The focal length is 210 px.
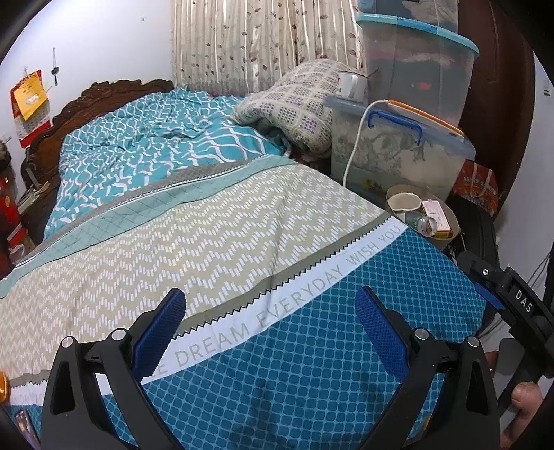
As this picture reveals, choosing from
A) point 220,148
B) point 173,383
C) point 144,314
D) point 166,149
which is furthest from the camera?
point 166,149

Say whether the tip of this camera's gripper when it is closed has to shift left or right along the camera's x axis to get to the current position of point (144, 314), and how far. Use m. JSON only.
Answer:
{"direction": "left", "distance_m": 0.058}

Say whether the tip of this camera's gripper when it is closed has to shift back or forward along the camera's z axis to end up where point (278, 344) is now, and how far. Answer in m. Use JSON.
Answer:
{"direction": "forward", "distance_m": 0.087}

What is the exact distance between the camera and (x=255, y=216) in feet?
1.314

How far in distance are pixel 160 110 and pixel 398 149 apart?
177.8 cm

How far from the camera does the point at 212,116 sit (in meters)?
0.980

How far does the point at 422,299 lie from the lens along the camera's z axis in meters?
0.242

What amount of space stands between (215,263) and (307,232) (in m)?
0.162

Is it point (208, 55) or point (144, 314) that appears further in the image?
point (208, 55)

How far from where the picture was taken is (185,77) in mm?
1681

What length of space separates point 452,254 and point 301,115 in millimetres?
722

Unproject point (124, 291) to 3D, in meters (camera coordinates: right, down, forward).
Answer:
(-0.232, 0.093, 0.269)

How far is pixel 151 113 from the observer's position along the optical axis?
138.8 centimetres

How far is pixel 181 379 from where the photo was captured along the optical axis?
0.180 meters

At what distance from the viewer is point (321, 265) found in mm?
305

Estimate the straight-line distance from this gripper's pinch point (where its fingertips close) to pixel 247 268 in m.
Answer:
0.179

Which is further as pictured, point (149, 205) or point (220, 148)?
point (220, 148)

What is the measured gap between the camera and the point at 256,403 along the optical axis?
165 millimetres

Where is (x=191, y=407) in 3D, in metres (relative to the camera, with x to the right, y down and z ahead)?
(-0.084, 0.185, 0.156)

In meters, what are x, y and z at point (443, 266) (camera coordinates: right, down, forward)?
(0.298, 0.058, 0.277)

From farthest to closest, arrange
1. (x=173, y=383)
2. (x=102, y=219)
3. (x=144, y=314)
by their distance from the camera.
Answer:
(x=102, y=219)
(x=173, y=383)
(x=144, y=314)

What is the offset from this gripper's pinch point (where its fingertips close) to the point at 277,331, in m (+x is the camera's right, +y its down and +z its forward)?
(0.007, 0.081, 0.100)

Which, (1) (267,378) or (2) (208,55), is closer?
(1) (267,378)

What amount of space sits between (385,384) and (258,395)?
142 mm

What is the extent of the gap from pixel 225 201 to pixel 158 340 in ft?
1.302

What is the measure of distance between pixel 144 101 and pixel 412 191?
214.4 cm

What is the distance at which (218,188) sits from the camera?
0.497 meters
